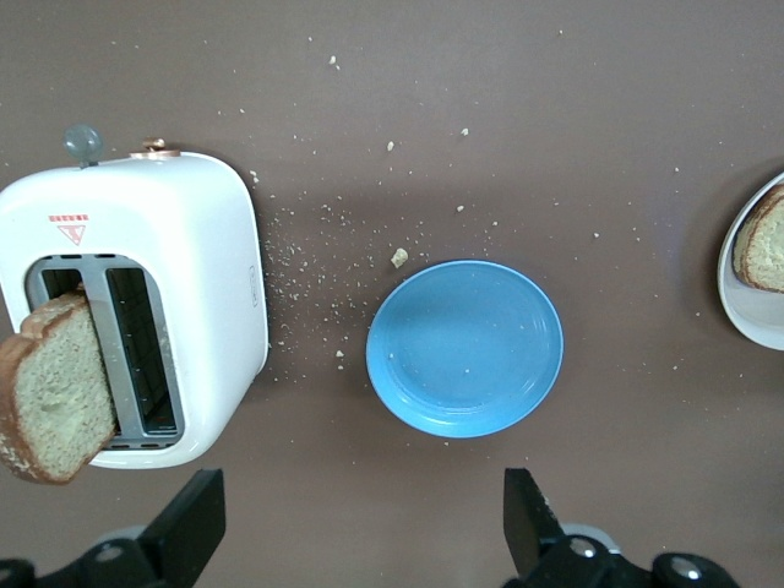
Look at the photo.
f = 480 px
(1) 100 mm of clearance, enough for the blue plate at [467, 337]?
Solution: no
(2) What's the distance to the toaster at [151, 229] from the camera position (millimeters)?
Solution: 295 mm
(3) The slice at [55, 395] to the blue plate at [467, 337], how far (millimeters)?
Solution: 346 mm
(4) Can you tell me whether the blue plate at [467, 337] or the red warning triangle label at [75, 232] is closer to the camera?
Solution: the red warning triangle label
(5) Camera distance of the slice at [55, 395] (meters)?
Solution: 0.291 m
